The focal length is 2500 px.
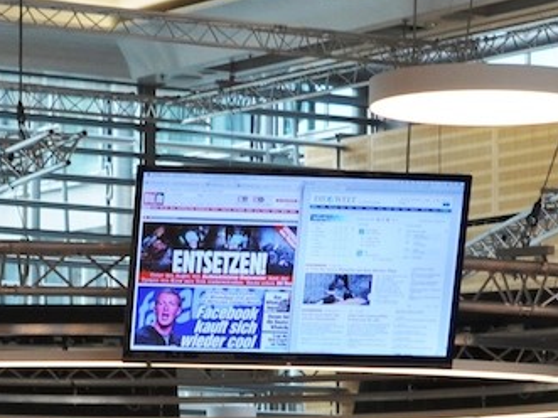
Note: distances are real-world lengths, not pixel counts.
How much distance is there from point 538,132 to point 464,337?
14.8 metres

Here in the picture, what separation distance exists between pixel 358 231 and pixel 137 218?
955 millimetres

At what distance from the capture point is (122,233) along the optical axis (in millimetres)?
29211

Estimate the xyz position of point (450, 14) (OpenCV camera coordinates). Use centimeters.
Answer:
(177, -201, 2587)

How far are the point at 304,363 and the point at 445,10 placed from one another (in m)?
15.0

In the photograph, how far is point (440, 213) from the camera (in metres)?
10.6

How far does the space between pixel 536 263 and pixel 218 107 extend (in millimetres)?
16738

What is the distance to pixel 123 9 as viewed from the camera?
24.6 meters

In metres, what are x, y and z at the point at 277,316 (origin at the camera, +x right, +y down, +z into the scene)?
(-0.01, 0.46, 10.78)

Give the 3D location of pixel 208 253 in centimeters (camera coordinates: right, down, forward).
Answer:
(-30, 19, 1055)

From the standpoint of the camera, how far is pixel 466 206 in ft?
34.6

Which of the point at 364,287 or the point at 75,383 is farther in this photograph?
the point at 75,383

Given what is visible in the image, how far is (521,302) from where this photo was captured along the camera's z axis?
12.1 metres

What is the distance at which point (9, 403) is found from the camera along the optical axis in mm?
14806

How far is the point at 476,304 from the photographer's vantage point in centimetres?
1155

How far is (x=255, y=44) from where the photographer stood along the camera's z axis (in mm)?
26129

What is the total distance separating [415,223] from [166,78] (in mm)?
18388

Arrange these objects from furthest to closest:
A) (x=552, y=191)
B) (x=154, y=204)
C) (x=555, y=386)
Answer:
1. (x=552, y=191)
2. (x=555, y=386)
3. (x=154, y=204)

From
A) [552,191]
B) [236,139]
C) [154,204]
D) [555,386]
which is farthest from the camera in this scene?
[236,139]

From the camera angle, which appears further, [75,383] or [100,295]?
[75,383]

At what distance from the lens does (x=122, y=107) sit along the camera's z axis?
94.3 ft

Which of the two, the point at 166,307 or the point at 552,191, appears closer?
the point at 166,307

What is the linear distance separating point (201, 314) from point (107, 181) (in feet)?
59.2
